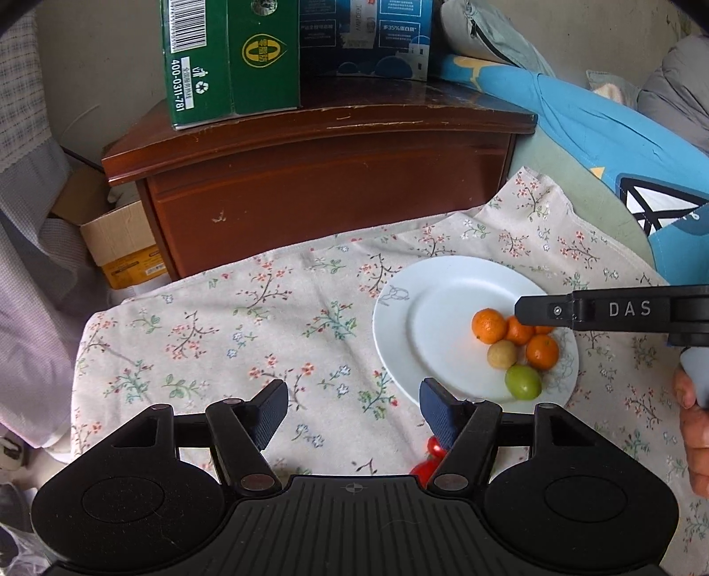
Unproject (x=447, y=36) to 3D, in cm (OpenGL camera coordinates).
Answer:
(15.5, 45.3, -40.4)

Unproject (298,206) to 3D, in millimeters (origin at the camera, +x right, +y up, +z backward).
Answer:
(-60, 105, -333)

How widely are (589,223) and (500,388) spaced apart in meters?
0.241

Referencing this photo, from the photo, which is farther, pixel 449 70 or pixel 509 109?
pixel 449 70

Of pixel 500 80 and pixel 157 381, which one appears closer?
pixel 157 381

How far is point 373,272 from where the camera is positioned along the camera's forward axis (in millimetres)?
345

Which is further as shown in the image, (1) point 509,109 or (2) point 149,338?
(1) point 509,109

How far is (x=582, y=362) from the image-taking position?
0.889ft

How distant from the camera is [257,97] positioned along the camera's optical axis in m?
0.227

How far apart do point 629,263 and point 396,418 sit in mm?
300

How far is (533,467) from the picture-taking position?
59mm

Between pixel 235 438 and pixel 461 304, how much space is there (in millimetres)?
283

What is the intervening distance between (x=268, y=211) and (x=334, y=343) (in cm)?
15.1

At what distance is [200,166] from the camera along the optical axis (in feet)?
0.842

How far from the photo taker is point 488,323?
0.883ft

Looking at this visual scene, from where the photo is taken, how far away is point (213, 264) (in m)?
0.338

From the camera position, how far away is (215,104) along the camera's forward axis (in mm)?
219
